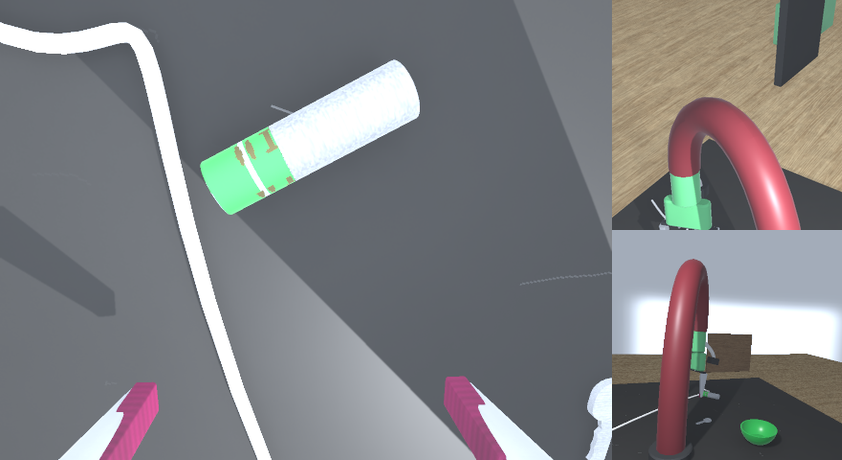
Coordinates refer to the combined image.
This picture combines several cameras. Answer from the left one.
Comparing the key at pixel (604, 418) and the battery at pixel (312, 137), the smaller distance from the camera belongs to the battery.
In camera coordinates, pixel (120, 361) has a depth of 136 millimeters.
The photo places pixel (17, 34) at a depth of 98 millimeters.
